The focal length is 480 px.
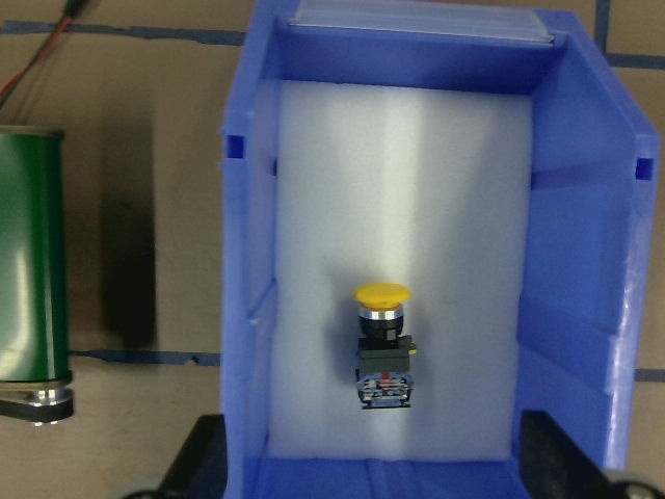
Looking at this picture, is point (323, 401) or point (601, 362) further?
point (323, 401)

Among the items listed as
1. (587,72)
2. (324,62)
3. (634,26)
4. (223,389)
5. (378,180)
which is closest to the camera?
(223,389)

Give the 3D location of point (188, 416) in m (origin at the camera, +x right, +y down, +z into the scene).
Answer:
(-0.114, 0.131, 0.378)

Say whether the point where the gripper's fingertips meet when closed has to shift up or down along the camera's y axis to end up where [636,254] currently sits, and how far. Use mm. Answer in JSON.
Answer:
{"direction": "up", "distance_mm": 55}

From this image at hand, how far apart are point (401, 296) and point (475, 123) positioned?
0.132 metres

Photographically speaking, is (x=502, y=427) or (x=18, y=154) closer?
(x=18, y=154)

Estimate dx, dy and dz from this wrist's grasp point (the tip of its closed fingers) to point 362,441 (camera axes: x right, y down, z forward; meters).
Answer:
(0.008, 0.080, 0.187)

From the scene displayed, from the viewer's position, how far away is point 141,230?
1.193 feet

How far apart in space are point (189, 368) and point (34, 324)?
116mm

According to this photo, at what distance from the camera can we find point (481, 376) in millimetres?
345

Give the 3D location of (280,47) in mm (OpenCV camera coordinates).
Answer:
(-34, -125, 299)

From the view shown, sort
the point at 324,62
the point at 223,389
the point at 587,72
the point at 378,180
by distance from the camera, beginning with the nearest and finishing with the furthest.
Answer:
the point at 223,389 < the point at 587,72 < the point at 324,62 < the point at 378,180

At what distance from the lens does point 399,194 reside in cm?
33.4

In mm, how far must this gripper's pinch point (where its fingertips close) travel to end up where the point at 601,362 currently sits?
160

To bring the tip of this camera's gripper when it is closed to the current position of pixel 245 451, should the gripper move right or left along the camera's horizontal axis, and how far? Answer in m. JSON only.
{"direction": "left", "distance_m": 0.058}

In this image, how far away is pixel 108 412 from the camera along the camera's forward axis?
377 millimetres

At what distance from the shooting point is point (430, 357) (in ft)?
1.123

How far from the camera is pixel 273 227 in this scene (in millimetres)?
325

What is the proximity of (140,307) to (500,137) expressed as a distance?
0.291 m

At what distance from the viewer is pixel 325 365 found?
0.341 meters

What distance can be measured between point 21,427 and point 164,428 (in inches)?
4.43

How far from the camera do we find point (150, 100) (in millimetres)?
357

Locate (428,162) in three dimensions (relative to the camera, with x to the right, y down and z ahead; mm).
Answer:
(65, -60, 333)

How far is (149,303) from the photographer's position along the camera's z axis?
36.9 centimetres

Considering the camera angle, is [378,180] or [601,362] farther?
[378,180]

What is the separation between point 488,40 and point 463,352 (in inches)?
8.12

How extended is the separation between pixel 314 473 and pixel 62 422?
0.669 feet
